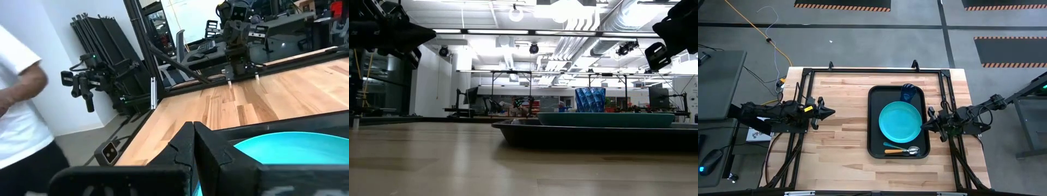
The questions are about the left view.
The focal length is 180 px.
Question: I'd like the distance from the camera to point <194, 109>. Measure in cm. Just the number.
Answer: 61.1

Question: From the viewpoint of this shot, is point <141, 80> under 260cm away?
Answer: No.

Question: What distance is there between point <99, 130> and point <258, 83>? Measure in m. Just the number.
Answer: 3.092

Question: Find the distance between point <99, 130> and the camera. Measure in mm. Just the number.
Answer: 3161

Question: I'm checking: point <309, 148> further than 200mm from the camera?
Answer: Yes.

